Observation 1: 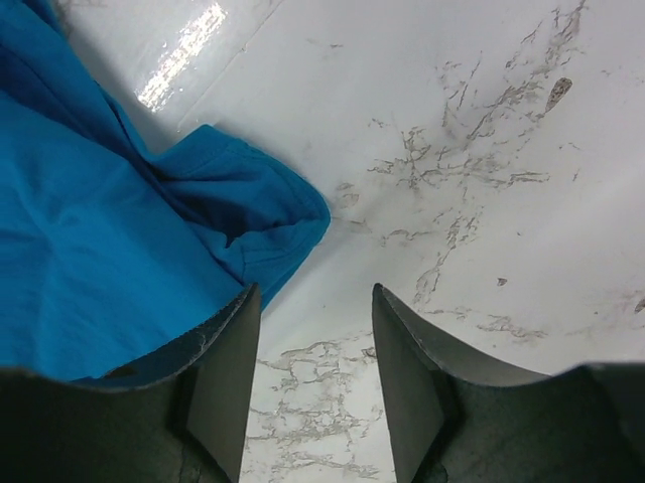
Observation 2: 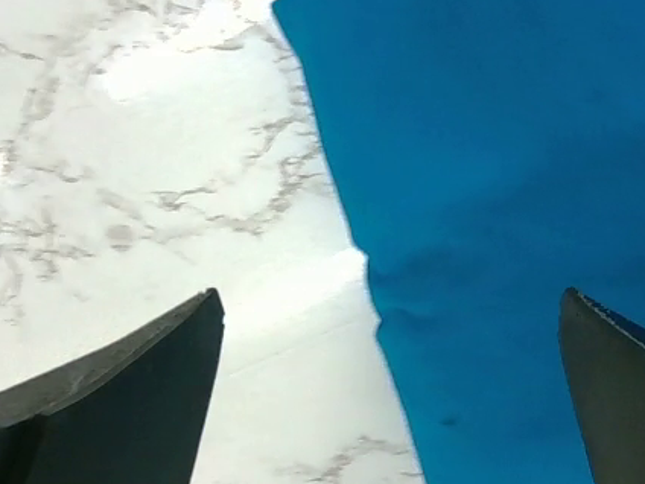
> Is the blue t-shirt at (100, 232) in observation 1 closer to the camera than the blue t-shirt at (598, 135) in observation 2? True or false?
True.
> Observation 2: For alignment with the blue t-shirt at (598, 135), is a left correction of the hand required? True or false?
False.
